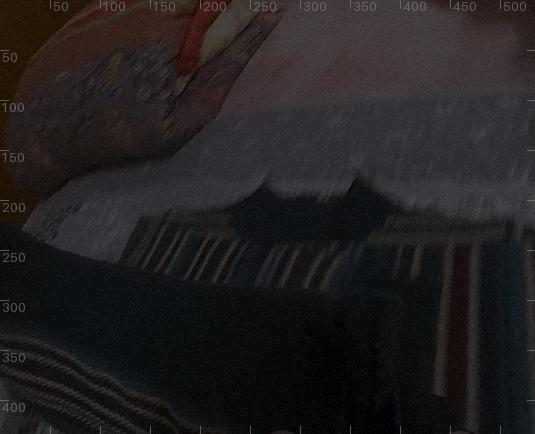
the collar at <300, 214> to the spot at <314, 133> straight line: 142 mm
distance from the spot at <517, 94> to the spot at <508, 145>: 88 mm
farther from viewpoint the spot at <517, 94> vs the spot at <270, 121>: the spot at <270, 121>
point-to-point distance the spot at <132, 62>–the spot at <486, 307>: 584 mm
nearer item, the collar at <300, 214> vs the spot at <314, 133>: the collar at <300, 214>
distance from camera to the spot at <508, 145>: 361 mm
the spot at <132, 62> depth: 594 mm
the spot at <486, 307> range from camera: 255 mm
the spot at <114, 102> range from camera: 611 mm
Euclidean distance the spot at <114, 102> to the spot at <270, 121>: 251 mm
